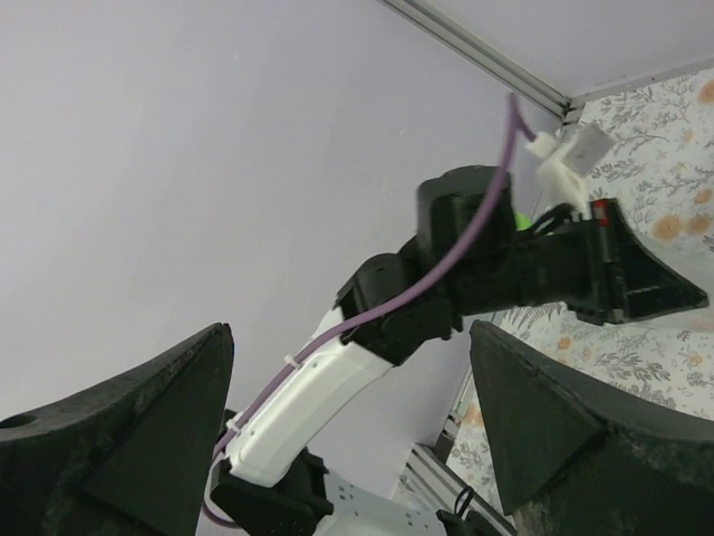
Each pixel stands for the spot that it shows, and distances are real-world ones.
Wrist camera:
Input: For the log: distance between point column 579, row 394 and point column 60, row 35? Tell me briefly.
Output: I'd say 827 mm.
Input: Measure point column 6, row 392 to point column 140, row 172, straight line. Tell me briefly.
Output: Somewhere around 382 mm.
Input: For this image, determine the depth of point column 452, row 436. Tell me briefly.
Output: Depth: 891 mm.
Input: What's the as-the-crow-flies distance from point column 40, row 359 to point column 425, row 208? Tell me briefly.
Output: Approximately 660 mm.
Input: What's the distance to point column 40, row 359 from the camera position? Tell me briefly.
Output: 713 mm from the camera.
